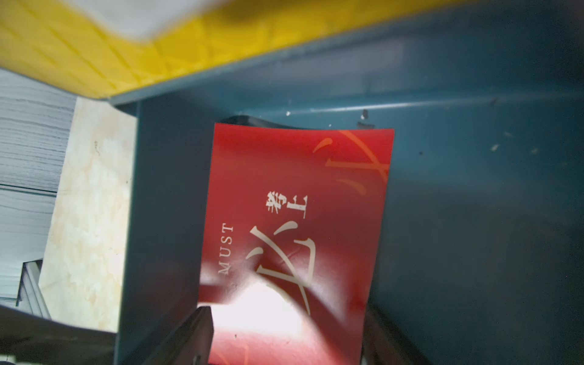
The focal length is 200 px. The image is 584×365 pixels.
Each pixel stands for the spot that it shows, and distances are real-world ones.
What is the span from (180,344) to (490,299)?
0.112 metres

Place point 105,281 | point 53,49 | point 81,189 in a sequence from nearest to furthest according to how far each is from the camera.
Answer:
point 53,49
point 105,281
point 81,189

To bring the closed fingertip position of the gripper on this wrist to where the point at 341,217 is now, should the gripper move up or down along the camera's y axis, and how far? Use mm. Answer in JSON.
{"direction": "up", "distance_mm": 40}

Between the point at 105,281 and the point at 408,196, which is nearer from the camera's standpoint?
the point at 408,196

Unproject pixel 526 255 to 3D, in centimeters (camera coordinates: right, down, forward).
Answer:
(8.3, 2.1, 7.1)

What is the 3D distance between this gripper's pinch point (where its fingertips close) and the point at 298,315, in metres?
0.005

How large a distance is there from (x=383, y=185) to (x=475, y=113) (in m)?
0.041

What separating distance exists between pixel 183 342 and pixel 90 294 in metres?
0.293

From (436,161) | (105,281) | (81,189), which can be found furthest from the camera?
(81,189)

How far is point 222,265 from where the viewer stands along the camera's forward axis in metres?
0.103

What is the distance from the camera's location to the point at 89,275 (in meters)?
0.264

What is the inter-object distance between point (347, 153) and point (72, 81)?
10.0cm

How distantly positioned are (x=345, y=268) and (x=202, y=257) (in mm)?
70

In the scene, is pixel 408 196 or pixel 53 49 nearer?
pixel 53 49

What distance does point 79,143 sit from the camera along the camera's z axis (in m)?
0.311

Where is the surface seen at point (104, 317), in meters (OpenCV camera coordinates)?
(-0.212, 0.135, 0.235)

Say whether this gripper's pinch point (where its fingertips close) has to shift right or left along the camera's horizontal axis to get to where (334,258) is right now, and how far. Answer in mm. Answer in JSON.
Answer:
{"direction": "right", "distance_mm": 20}

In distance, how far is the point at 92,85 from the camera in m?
0.068

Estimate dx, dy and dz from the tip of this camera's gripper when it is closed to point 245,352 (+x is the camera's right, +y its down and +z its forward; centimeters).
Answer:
(-2.2, 2.4, 0.6)

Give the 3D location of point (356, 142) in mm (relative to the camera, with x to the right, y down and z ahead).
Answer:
(30, -20, 89)

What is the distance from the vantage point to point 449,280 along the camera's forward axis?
81 millimetres

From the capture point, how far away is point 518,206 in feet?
0.237

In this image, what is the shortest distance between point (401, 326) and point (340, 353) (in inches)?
1.13

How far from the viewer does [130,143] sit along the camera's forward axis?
225 millimetres

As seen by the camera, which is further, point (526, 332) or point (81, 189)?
point (81, 189)

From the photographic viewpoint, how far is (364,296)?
0.292 feet

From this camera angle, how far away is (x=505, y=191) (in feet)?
0.243
